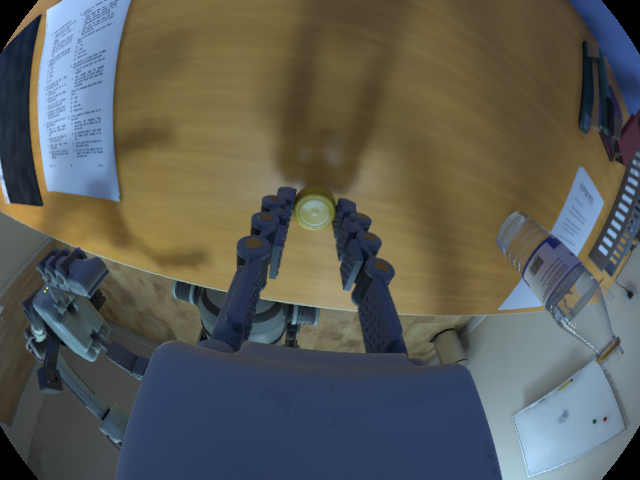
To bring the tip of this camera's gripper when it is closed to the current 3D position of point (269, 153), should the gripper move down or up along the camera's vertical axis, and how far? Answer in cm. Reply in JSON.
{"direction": "up", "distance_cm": 5.7}

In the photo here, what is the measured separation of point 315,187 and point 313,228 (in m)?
0.030

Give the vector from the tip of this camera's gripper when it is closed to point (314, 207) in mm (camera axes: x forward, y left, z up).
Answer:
(5, 0, 8)

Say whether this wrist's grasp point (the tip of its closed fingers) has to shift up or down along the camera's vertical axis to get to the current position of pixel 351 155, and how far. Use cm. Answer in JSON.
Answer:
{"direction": "up", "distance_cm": 5.5}

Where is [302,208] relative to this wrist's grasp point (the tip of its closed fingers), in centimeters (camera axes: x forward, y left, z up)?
(0.5, 0.9, 0.8)

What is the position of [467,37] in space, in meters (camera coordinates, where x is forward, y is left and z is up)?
(0.105, -0.129, 0.177)

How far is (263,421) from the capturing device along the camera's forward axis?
0.029 m

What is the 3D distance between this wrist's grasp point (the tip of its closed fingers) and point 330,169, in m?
0.056

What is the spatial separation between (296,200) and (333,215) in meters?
0.028

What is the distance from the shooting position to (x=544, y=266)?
0.456ft

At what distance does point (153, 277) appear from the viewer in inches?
50.24

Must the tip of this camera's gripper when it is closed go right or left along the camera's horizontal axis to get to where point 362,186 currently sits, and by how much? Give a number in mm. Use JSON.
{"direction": "right", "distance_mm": 41}

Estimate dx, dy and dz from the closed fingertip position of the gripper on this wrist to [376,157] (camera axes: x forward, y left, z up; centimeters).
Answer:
(2.6, -5.1, 5.5)

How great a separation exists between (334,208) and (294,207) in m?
0.028

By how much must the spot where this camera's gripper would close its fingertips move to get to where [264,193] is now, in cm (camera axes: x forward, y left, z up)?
(4.2, 4.6, 2.7)

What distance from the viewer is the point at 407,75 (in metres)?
0.134

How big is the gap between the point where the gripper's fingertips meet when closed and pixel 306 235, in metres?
0.069

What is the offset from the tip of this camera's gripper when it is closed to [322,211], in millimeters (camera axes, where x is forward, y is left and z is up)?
(7, -5, 6)

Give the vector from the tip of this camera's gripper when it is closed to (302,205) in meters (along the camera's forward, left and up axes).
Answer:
(0.004, 0.009, 0.010)

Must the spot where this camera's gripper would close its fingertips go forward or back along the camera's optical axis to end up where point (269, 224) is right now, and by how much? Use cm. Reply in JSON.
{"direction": "back", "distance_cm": 4.1}
